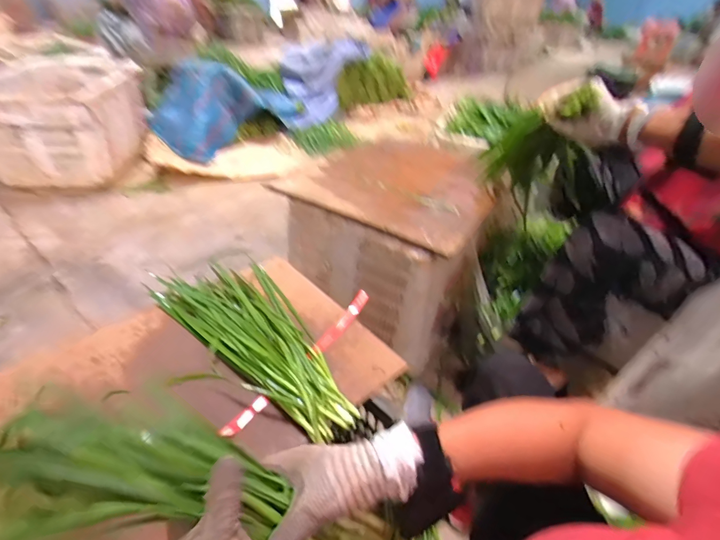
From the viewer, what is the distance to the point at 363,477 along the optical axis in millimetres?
341

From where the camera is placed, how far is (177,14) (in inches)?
87.86

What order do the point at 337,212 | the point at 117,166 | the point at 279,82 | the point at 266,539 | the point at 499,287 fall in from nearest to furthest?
1. the point at 266,539
2. the point at 337,212
3. the point at 499,287
4. the point at 117,166
5. the point at 279,82

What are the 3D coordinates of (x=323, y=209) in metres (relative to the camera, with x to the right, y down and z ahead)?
(-0.081, -0.135, 0.858)

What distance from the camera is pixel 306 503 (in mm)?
330

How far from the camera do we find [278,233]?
4.479 feet

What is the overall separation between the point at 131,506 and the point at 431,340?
758 mm

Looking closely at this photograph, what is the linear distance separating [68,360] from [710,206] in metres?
1.113

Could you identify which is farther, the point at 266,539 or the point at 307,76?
the point at 307,76

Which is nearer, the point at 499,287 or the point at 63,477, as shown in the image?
the point at 63,477

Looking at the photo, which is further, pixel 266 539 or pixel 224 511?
pixel 266 539

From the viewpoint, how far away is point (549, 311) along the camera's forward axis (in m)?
0.733

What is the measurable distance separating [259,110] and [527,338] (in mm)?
1846

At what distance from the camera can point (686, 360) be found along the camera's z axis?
25.85 inches

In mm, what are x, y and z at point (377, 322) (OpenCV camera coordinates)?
(43, 124, 914)

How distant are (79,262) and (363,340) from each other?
1068 millimetres

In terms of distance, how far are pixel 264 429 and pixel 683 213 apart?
837 mm

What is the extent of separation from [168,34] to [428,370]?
2.468m

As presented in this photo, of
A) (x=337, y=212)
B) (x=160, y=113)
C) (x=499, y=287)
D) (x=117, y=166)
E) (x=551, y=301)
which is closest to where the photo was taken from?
(x=551, y=301)

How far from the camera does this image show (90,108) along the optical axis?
1.405 meters

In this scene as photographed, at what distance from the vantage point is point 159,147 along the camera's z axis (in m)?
1.874

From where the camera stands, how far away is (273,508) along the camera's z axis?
1.103ft

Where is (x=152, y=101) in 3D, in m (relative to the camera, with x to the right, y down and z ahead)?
(-1.182, -0.960, 2.182)
